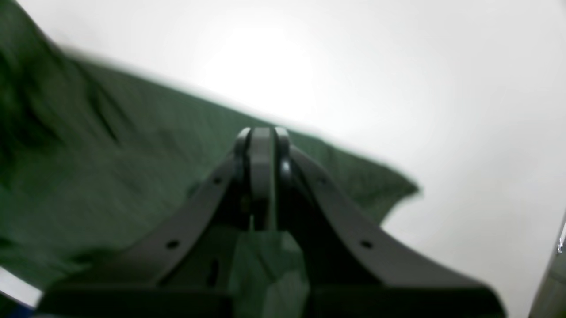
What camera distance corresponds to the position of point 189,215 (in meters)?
0.070

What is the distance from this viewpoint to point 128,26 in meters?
0.156

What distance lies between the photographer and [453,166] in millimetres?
219

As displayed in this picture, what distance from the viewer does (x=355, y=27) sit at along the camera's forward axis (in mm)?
185

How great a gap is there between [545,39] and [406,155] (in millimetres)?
179

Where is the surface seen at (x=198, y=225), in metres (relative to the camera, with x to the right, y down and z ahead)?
(-0.023, 0.018, 0.065)

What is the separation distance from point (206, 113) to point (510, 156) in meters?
0.283

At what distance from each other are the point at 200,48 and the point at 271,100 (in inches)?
2.33

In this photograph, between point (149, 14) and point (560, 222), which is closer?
point (149, 14)

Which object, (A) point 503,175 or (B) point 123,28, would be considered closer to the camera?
(B) point 123,28

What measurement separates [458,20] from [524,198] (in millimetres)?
189

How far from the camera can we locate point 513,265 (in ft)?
0.819

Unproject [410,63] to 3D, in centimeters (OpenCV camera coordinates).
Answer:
(10.4, -7.9, 19.8)

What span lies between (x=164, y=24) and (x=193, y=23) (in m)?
0.019

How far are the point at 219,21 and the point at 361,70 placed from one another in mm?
112

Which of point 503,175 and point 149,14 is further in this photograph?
point 503,175

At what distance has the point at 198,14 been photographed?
6.41 inches

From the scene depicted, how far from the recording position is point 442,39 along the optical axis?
20.1 cm

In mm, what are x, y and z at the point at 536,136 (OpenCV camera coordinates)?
(250, -23, 236)

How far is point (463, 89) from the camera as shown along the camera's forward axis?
0.693 ft

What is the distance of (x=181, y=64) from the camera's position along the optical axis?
0.165 meters
